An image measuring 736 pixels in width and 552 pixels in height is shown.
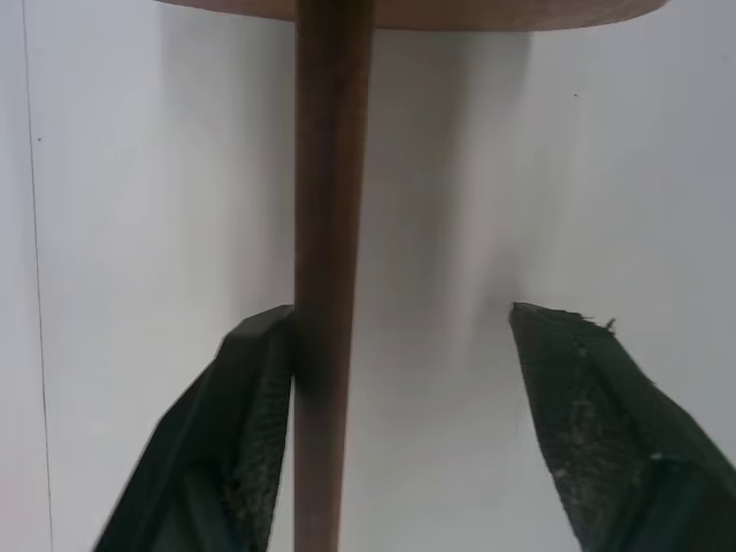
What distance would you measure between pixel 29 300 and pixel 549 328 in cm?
17.5

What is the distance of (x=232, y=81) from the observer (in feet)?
0.395

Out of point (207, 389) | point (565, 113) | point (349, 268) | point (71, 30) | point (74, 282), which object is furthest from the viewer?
point (74, 282)

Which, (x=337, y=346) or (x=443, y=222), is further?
(x=443, y=222)

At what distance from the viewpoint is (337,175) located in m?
0.078

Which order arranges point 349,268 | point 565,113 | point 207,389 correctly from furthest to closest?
point 565,113
point 349,268
point 207,389

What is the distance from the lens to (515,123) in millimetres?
112

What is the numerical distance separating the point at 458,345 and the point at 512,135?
57 millimetres

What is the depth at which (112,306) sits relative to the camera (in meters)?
0.153

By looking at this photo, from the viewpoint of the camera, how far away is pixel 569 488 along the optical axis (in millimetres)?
73

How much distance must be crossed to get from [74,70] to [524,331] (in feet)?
0.479

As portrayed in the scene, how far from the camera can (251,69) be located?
0.118 metres

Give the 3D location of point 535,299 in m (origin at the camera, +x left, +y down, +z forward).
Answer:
(-0.044, 0.006, 0.121)

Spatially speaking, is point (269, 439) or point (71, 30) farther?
point (71, 30)

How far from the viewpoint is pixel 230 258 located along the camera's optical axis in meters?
0.136

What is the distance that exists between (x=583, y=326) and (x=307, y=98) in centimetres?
6.3

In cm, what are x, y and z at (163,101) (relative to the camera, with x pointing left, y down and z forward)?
(5.8, -5.0, 12.8)

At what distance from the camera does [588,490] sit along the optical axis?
0.068 meters

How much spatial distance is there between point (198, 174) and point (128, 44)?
0.040 meters

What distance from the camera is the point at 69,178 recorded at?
0.473ft

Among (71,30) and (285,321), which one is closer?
(285,321)

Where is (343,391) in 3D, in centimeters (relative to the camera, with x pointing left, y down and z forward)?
(0.5, 2.4, 9.5)
